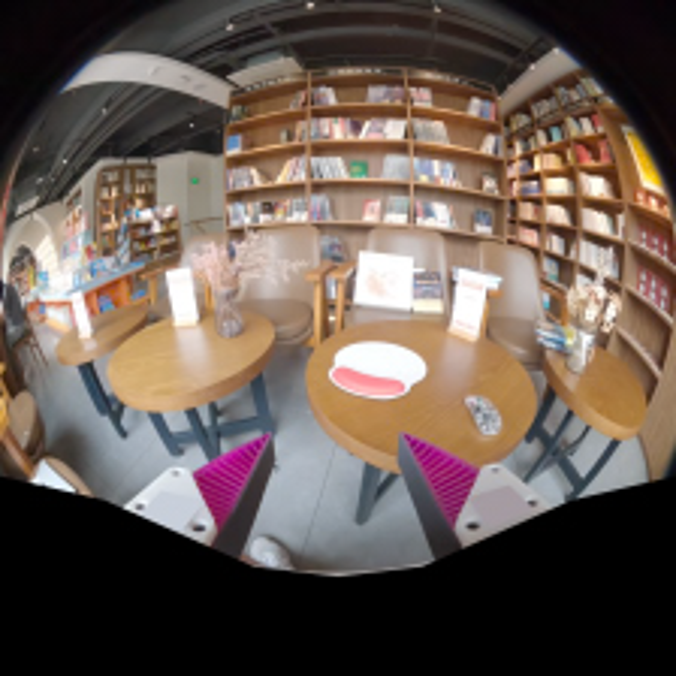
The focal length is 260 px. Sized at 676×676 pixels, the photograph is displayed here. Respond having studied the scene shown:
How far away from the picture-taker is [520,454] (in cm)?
92.9

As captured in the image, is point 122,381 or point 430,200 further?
point 430,200

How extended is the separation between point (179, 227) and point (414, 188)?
560.1 cm

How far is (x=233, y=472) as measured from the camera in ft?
0.35

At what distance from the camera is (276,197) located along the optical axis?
7.837 feet

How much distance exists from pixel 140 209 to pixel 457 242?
576.0 centimetres

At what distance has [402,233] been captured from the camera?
4.533 ft

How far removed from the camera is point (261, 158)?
218.2cm

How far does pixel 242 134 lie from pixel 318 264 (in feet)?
6.71

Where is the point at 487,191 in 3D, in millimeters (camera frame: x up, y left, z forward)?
(1299, -1332, 1808)

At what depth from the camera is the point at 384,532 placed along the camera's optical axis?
0.69m

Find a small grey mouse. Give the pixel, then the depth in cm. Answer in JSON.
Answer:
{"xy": [484, 414], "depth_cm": 45.8}

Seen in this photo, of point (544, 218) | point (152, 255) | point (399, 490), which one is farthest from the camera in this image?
point (152, 255)

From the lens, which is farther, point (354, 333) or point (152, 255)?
point (152, 255)

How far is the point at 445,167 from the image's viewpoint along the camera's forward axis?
1.76m

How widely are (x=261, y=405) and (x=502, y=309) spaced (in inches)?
53.01

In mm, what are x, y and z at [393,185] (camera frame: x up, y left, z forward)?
(1399, -513, 2118)

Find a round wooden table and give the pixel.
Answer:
(417,430)

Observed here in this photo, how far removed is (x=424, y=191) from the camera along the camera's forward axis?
6.904 ft
